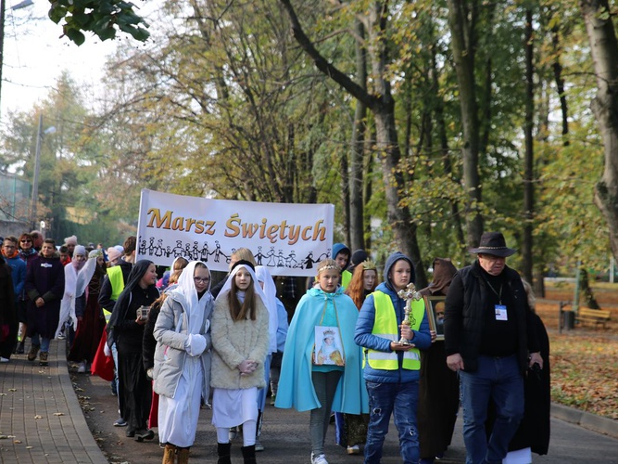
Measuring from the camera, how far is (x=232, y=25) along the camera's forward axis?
80.3ft

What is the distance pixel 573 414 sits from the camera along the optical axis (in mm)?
12427

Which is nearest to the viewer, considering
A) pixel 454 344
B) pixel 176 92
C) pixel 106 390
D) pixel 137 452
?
pixel 454 344

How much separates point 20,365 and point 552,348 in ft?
46.5

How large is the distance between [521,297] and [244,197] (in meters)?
21.8

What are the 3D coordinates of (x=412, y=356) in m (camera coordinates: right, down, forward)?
(0.86, 1.03, 7.44)

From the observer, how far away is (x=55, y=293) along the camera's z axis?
46.4ft

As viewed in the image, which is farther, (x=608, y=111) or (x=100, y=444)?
(x=608, y=111)

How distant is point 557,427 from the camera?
11.6m

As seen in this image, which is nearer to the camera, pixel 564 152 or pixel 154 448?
pixel 154 448

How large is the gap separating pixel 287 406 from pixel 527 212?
13904 mm

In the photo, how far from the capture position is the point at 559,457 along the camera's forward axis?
8.97 metres

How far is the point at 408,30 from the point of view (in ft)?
54.9

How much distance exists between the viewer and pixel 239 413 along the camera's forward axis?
7446mm

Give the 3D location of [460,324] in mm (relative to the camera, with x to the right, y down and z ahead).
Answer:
(1191, 727, 7092)

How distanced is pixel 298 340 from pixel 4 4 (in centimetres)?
1521

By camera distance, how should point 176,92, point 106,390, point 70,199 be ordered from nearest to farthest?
point 106,390, point 176,92, point 70,199

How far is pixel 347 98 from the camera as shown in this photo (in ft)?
89.5

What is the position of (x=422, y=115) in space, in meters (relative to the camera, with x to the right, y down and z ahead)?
(3.44, -3.51, 27.11)

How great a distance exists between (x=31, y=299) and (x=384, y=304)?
827 cm

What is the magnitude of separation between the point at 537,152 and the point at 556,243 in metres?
3.85

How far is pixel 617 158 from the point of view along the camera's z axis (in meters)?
13.7

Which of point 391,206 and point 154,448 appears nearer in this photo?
point 154,448
